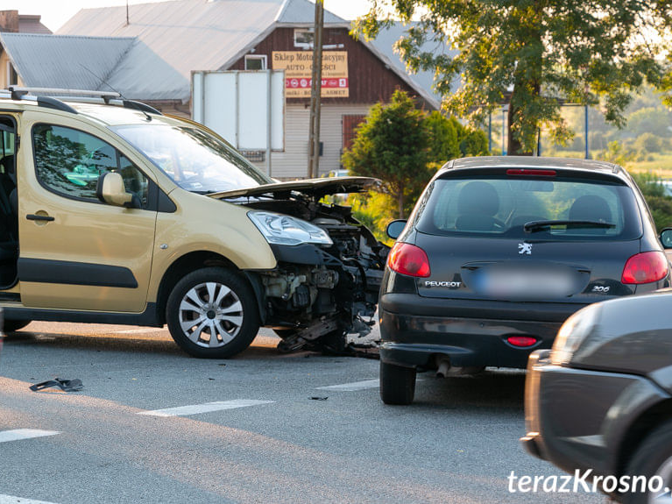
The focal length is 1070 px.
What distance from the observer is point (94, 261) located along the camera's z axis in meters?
8.87

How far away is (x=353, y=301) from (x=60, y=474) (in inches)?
165

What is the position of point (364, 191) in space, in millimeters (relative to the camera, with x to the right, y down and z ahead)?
(264, -569, 10026)

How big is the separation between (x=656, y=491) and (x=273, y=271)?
5.10 metres

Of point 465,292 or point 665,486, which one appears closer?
point 665,486

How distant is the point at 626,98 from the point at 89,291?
20.4 meters

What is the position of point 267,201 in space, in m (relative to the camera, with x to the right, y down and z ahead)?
(-0.58, -0.43, 9.01)

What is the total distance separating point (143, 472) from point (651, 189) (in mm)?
29484

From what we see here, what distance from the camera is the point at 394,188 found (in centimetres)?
2865

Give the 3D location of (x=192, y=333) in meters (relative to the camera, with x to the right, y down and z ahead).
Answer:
(-1.17, 0.67, 8.70)

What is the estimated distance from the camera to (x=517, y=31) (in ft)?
80.8

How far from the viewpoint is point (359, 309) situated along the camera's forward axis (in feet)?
29.5

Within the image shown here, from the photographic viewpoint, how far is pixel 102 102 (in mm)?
10366

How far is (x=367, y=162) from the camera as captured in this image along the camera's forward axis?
2835 centimetres

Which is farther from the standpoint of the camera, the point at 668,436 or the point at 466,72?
the point at 466,72

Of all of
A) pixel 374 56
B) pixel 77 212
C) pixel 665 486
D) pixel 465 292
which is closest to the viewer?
pixel 665 486

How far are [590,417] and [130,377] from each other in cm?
473

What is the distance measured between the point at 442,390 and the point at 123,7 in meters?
56.7

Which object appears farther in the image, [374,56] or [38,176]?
[374,56]

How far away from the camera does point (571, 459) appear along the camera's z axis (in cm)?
400

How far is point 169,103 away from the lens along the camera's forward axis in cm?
4539

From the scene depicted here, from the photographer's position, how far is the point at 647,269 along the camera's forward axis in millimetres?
6373

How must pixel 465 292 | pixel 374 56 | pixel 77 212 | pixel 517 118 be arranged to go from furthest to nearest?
1. pixel 374 56
2. pixel 517 118
3. pixel 77 212
4. pixel 465 292
